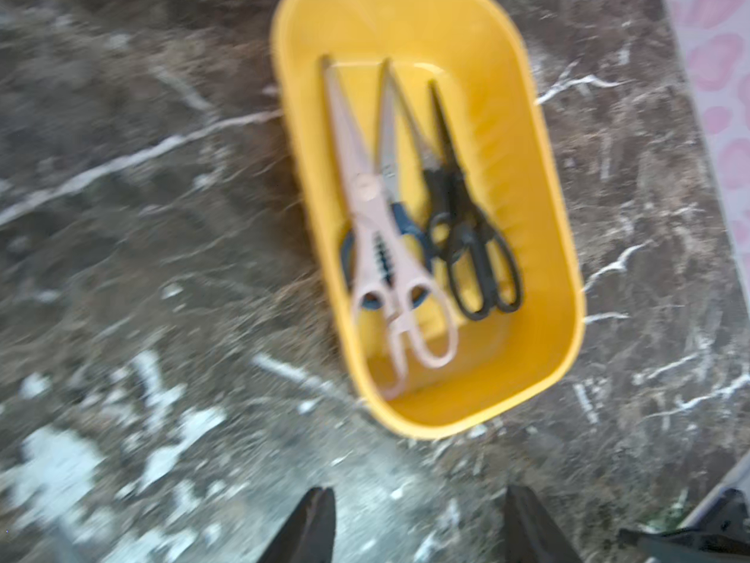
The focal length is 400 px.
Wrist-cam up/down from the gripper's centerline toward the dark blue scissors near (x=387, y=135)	up
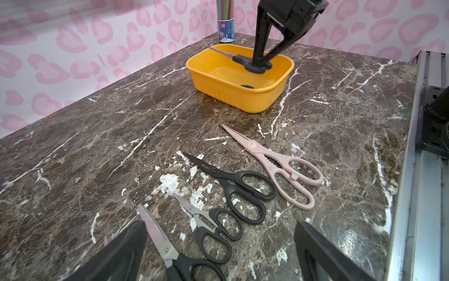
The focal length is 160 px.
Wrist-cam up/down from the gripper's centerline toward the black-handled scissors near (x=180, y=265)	down
